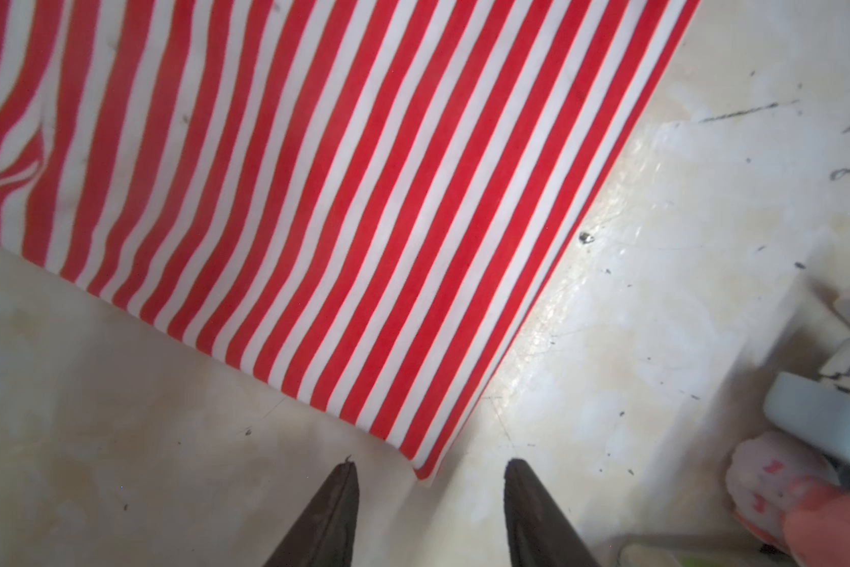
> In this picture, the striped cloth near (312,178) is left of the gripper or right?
Left.
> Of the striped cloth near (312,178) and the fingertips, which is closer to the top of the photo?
The striped cloth near (312,178).
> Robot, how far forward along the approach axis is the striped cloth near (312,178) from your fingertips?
4.4 centimeters.
